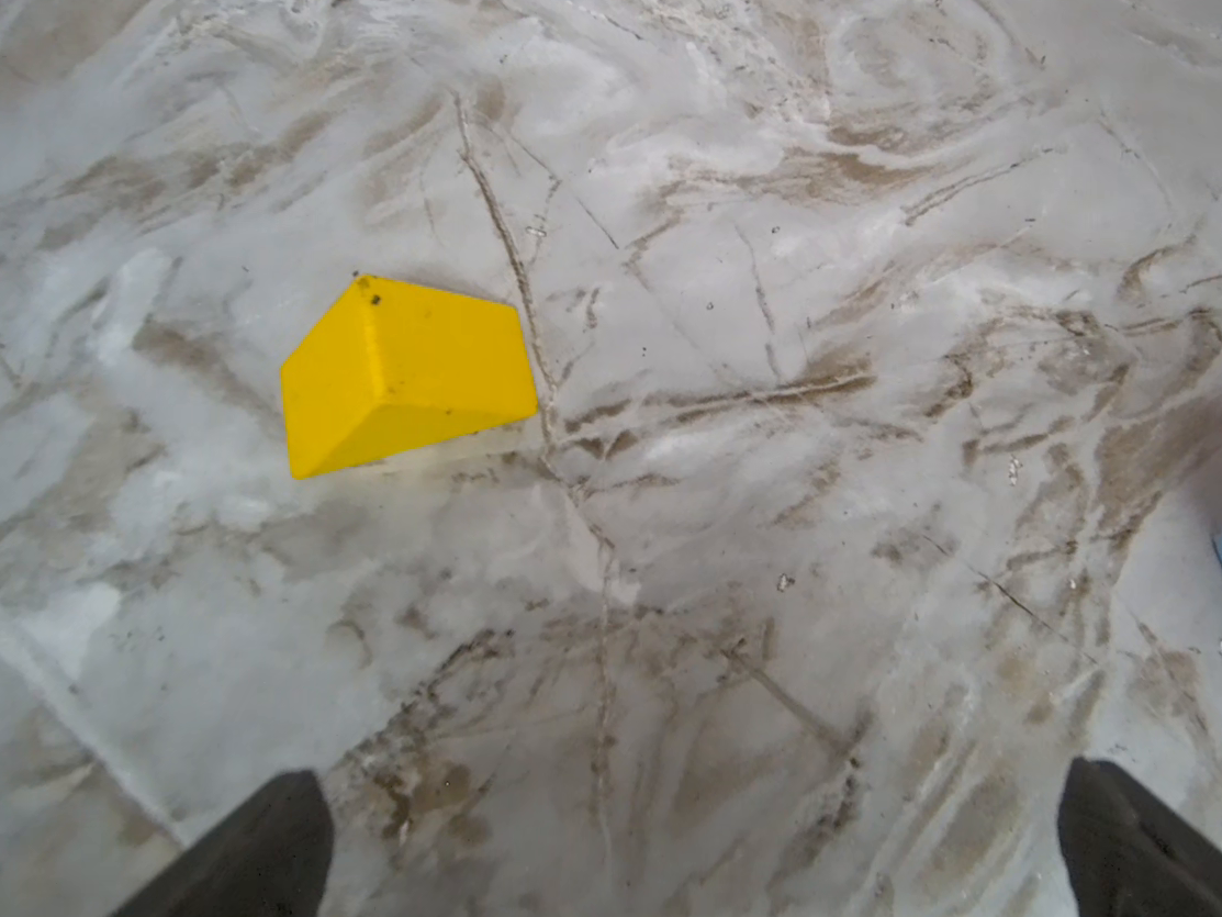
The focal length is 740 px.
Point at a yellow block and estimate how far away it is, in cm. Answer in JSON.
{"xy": [410, 372], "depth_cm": 15.8}
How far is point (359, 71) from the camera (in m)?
0.215
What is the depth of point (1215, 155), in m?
0.225
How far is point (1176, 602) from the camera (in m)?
0.176
